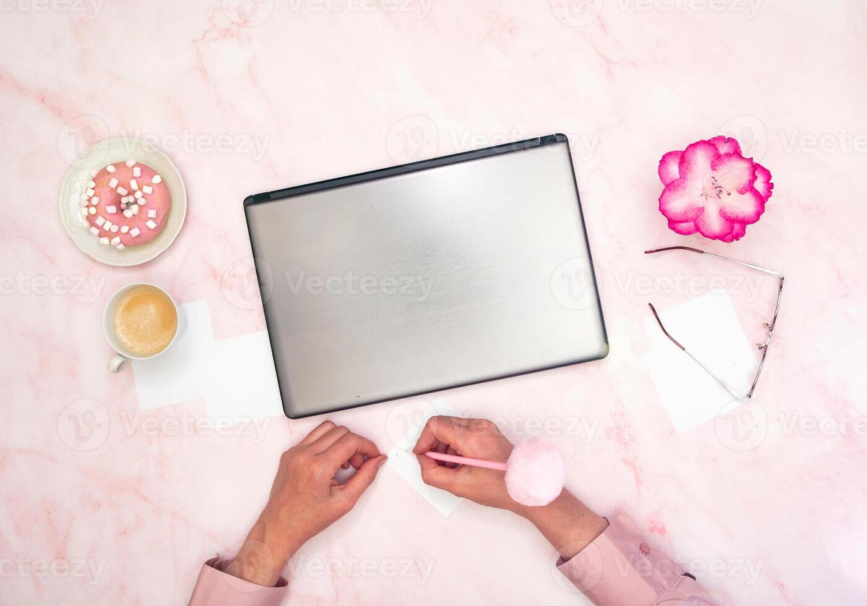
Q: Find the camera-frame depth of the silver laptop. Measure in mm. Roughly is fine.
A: 739 mm
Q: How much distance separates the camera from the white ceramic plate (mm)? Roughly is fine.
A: 787 mm
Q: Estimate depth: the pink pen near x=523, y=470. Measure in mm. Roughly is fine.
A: 664 mm
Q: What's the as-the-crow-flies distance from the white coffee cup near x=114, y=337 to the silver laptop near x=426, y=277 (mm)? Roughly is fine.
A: 356 mm
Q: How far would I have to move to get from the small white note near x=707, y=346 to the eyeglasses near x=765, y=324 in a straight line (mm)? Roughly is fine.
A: 76 mm
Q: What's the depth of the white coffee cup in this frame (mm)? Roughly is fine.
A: 743 mm
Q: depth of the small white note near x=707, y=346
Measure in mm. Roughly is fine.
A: 786 mm
